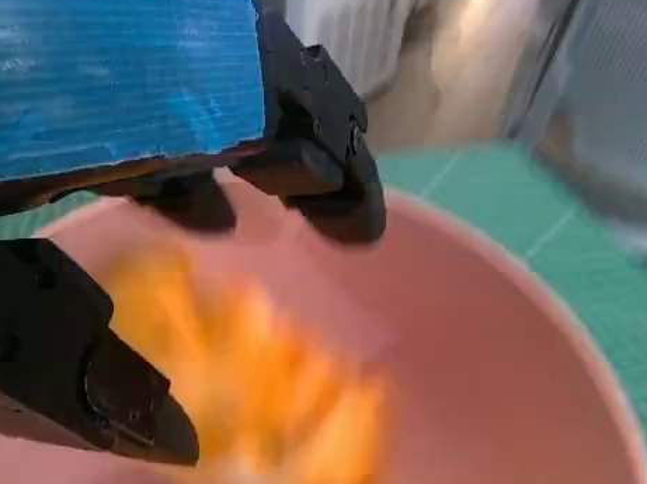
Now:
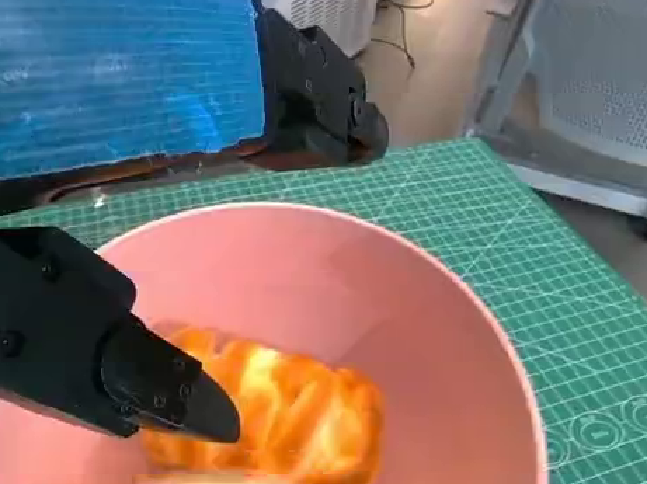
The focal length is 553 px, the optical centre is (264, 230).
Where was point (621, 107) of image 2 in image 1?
out of view
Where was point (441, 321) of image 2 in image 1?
[481, 318]
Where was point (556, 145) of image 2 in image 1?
[590, 177]
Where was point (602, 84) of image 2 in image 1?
[641, 114]
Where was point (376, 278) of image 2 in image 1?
[402, 268]
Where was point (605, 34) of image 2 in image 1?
[644, 61]
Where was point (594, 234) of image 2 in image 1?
hidden
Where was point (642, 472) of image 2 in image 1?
out of view
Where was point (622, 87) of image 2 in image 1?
out of view
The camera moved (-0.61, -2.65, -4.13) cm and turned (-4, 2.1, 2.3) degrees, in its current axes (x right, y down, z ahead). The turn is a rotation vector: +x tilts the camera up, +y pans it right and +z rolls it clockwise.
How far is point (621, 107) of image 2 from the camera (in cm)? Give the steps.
In image 1: out of view, so can't triangulate
Depth ≈ 95.4 cm
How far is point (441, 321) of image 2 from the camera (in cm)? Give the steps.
In image 1: (481, 318)
Lens distortion: small
With the camera's turn undone = (481, 318) rotated by (4, -2.1, -2.3) degrees = (459, 270)
Shift in y = 270 − 321 = -51 px
Pixels from centre = 270 − 230 = 40 px
Depth = (focal length × move down − pixels from centre × move ahead) ÷ shift = (553 × (-2.65) − 40 × (-4.13)) ÷ (-51) = (-1465.45 − (-165.2)) ÷ (-51) = -1300.25 ÷ (-51) = 25.5 cm
